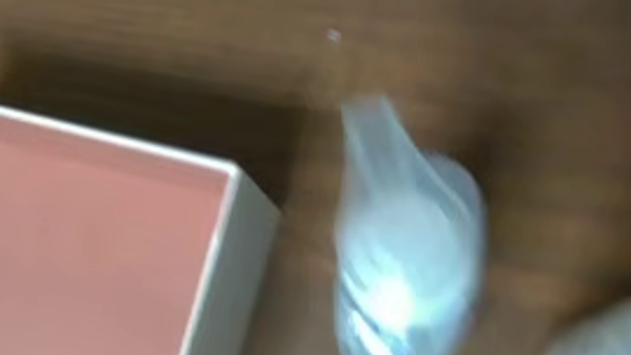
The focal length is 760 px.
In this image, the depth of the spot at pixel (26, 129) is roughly 33.0 cm.
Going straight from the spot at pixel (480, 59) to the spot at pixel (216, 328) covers 18.2 cm.
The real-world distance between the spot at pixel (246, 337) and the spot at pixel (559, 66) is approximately 19.3 cm.
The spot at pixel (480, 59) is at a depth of 38.6 cm.
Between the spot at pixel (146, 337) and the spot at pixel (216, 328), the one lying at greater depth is the spot at pixel (146, 337).
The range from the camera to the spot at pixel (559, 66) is 38.0 cm.
